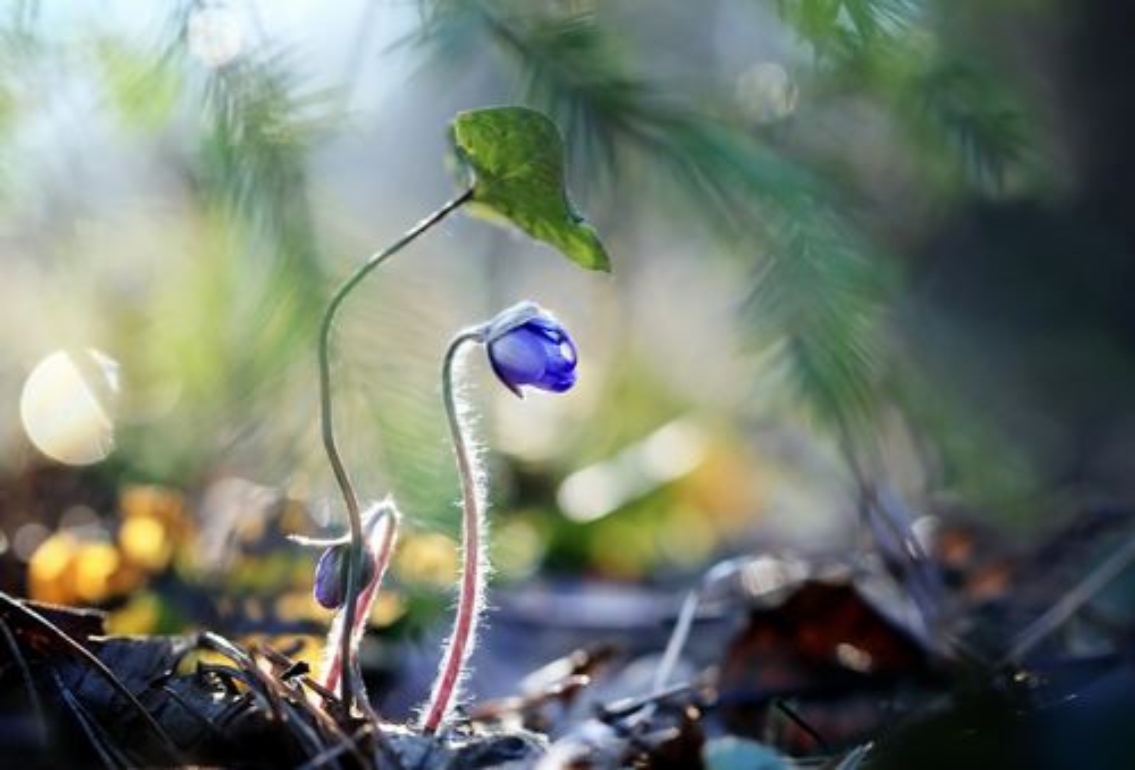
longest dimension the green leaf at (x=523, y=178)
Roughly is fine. Somewhere around 38 mm.
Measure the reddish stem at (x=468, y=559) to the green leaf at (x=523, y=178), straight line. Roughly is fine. Roughly 70 mm in a straight line.
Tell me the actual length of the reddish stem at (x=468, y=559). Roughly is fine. About 72 mm, I think.
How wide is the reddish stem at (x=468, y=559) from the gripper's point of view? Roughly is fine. It's about 3 mm across.
